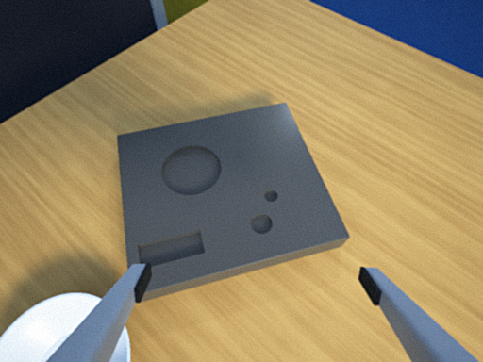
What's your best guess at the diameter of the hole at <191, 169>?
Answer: 4.7 cm
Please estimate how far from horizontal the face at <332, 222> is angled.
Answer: 0°
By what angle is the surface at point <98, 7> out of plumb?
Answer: 0°
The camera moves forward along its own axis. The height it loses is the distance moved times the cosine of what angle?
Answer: 31°
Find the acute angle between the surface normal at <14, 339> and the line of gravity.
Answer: 50°
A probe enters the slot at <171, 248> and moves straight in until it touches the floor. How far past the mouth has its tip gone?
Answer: 0.6 cm
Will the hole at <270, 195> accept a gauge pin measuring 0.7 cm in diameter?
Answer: yes
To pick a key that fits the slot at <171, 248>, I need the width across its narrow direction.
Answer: 1.8 cm
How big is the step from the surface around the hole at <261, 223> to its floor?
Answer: 0.4 cm
